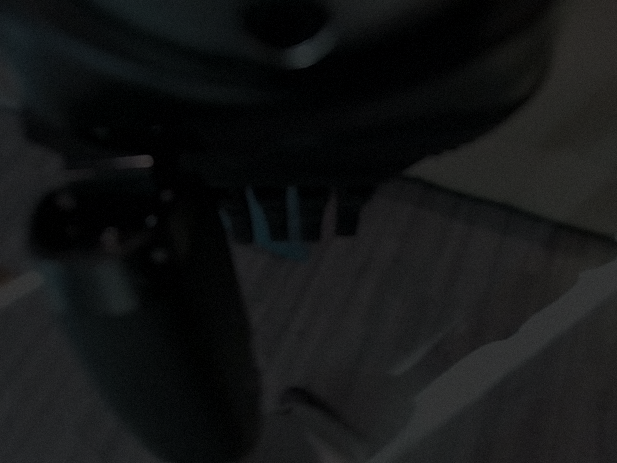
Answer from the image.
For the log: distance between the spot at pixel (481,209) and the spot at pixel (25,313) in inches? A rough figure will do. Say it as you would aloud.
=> Forty-seven inches.
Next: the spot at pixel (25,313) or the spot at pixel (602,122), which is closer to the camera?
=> The spot at pixel (602,122).
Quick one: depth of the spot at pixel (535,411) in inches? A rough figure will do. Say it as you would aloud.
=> Nineteen inches.
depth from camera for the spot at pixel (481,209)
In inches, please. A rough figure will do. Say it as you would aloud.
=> Twenty-six inches.
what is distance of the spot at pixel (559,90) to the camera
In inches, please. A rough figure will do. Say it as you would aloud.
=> Fifteen inches.
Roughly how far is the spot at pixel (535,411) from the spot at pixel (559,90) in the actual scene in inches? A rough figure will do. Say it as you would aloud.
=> Twenty inches.
